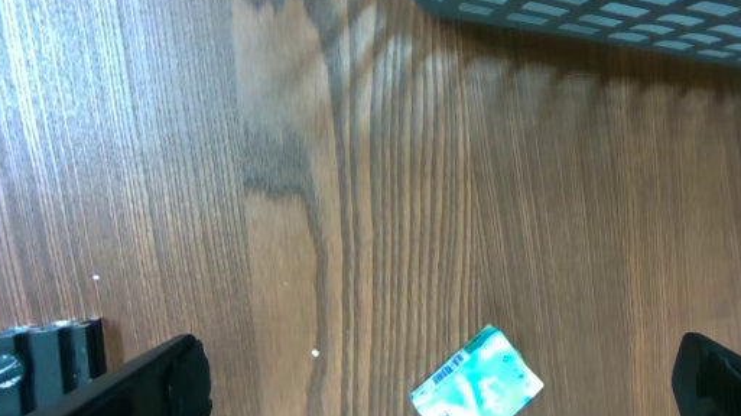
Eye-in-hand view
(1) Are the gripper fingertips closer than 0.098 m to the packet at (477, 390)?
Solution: no
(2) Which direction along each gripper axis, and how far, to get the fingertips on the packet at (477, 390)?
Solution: 0.024 m to the right, 0.178 m down and 0.148 m forward
